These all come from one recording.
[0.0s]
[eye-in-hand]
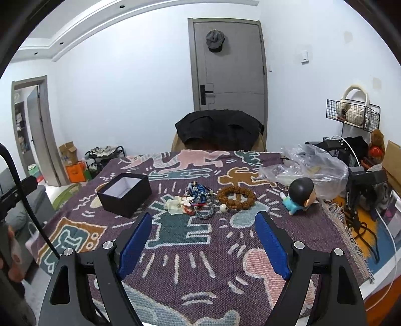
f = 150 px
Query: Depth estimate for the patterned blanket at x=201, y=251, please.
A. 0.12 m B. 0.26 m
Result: B
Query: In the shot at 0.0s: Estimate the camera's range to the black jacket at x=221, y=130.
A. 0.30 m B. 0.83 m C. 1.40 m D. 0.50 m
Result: B
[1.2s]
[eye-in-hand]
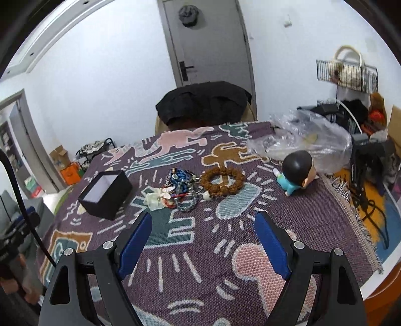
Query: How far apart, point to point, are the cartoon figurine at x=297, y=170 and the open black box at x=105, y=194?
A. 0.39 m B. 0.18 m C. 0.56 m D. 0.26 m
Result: A
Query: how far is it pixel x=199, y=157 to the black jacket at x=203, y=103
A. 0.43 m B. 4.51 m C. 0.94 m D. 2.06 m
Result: A
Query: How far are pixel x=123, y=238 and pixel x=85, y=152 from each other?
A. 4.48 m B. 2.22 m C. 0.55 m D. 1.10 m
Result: B
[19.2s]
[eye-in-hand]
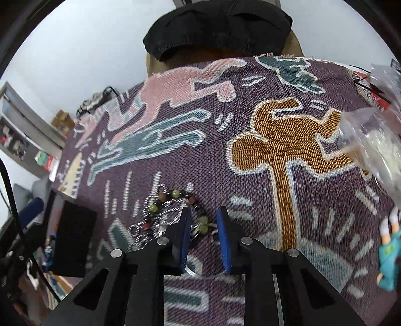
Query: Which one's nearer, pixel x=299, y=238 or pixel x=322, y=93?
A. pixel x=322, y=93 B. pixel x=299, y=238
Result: B
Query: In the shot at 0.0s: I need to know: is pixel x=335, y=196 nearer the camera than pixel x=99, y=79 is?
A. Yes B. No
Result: A
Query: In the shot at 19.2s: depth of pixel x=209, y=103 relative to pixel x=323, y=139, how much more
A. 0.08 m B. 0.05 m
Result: A
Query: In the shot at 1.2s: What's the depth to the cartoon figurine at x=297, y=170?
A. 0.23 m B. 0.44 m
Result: A
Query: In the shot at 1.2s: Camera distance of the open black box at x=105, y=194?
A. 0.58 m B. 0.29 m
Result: B
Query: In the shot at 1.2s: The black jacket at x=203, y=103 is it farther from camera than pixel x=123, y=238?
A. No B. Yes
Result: B
